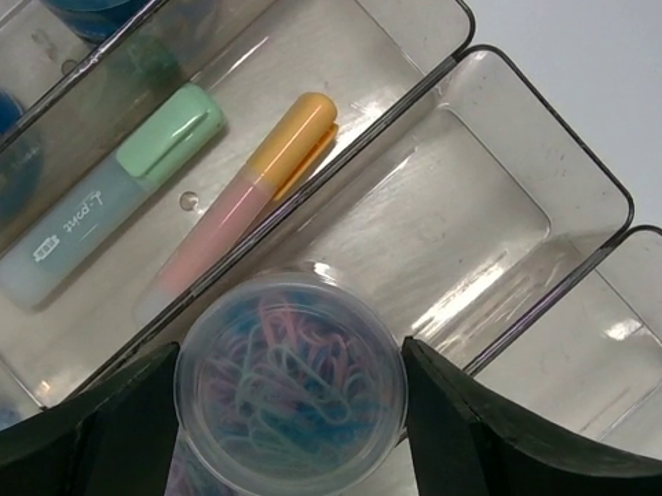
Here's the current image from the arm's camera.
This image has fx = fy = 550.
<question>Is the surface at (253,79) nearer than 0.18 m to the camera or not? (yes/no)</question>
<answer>No</answer>
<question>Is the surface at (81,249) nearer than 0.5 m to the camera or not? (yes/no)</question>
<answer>Yes</answer>
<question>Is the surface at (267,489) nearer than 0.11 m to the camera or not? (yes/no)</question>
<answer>No</answer>
